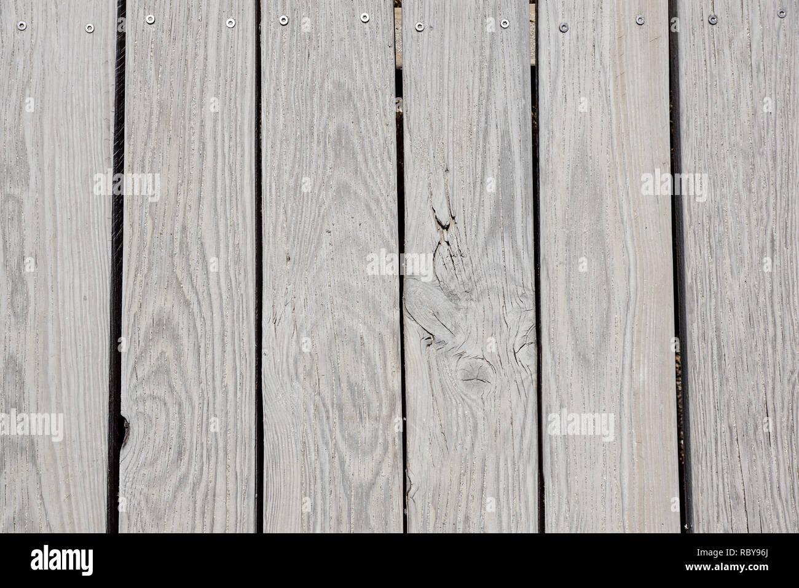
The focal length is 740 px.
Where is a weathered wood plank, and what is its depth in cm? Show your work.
Pixel: (399, 34)
Edges: (394, 34), (535, 34)
Size in pixels = 535 − 394 = 141 px
Actual size ≈ 14.6 cm
Distance from the camera = focal length × actual size / size in pixels = 740 × 14.6 / 141 = 76.6 cm
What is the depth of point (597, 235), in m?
0.746
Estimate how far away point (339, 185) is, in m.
0.750
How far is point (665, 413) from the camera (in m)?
0.740
